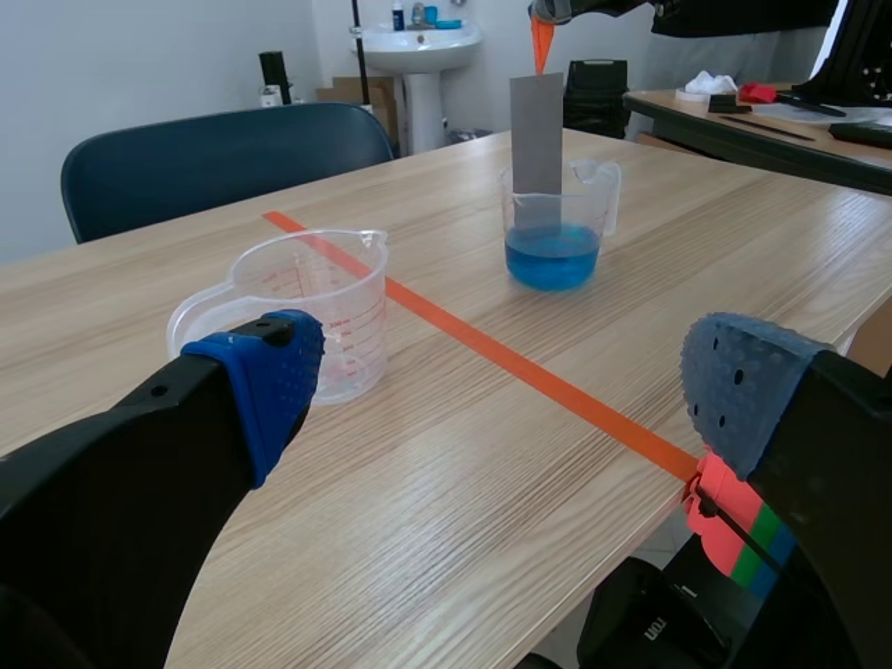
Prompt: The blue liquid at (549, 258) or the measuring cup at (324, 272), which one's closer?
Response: The measuring cup

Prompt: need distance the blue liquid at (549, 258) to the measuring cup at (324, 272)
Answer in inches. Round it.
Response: Approximately 7 inches

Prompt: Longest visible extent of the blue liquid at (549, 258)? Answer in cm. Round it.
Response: Approximately 7 centimetres

